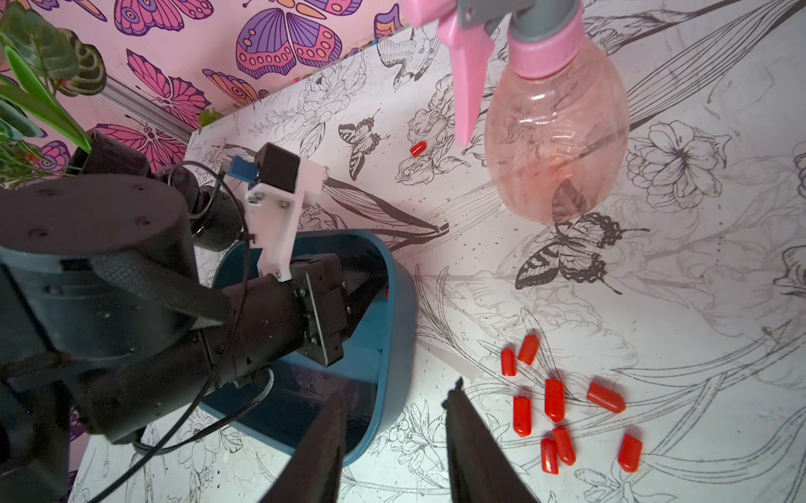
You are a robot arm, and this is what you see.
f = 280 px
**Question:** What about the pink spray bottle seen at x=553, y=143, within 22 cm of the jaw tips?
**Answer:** yes

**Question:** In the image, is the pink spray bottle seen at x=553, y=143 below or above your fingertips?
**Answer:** above

